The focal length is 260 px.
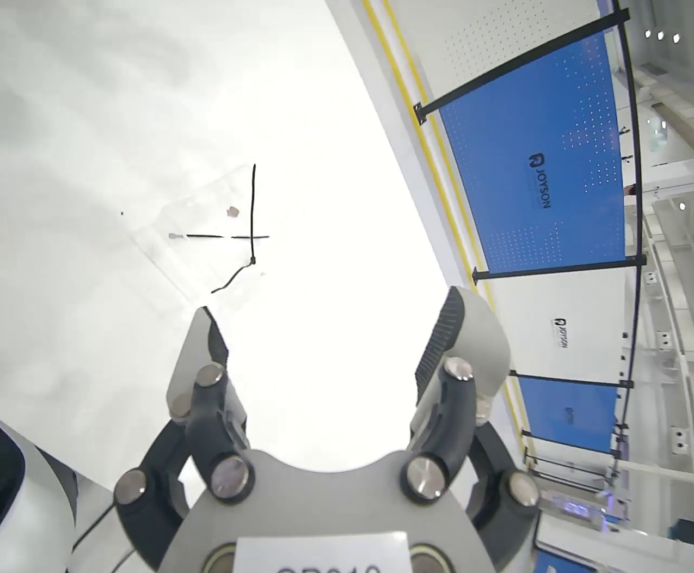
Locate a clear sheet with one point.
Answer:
[178, 217]

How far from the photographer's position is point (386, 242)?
0.477 meters

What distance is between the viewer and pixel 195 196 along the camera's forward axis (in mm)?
254

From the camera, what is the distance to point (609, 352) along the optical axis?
236.3cm

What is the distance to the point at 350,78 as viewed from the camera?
0.415 m

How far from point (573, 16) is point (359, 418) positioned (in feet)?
5.703

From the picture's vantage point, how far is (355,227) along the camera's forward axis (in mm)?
422

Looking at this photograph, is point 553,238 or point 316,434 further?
point 553,238

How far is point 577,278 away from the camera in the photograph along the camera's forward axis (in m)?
2.104

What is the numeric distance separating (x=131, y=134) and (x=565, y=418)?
4.518 metres

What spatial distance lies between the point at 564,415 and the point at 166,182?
14.557ft

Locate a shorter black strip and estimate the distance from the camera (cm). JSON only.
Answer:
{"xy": [197, 236], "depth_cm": 25.4}

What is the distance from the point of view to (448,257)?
2.211 meters

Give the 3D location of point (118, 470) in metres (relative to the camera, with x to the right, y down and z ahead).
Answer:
(-0.185, 0.150, 0.202)

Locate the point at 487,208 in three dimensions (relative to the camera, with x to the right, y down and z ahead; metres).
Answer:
(1.045, -0.575, 1.926)

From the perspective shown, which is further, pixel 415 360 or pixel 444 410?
pixel 415 360

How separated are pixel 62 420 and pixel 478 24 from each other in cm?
181.9

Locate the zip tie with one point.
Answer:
(252,217)

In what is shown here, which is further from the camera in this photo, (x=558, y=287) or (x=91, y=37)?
(x=558, y=287)

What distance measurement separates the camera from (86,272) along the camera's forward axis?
19.3cm
